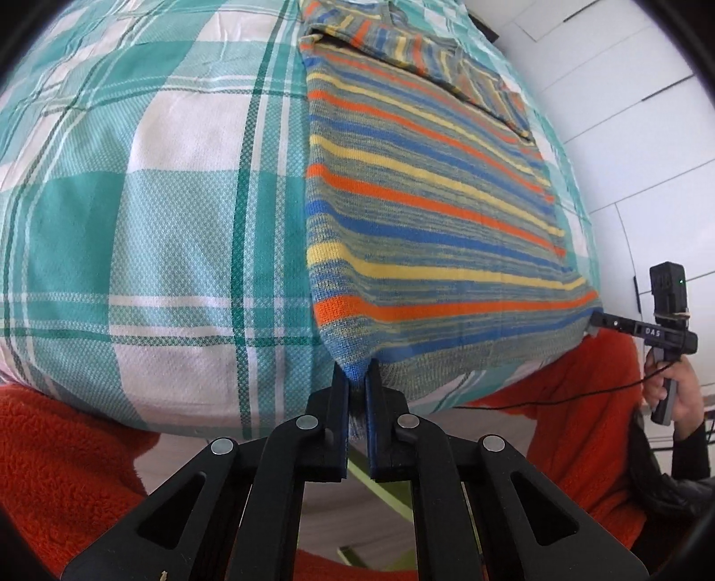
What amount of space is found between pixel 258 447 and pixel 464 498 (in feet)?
0.186

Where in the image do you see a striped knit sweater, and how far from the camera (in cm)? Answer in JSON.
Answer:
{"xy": [424, 214], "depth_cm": 18.4}

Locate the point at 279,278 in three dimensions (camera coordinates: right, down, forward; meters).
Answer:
(-0.039, -0.009, 0.141)

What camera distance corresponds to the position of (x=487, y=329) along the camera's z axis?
0.207 meters

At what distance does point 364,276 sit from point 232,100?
0.153 m

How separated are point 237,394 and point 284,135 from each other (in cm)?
15.9

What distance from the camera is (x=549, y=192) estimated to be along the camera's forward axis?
30.2 centimetres

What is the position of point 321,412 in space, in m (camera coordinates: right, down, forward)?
(-0.010, 0.037, 0.082)

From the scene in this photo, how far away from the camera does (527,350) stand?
0.793 ft

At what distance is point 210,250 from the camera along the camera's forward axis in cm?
12.8

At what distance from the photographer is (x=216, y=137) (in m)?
0.133

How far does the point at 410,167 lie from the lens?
18.6cm

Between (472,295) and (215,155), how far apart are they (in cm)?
20.0

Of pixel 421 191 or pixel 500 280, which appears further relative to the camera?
pixel 500 280

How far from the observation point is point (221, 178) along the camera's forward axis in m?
0.133

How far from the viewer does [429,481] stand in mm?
50

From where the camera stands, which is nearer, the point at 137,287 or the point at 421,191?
the point at 137,287

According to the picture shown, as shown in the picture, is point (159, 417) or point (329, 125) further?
point (329, 125)
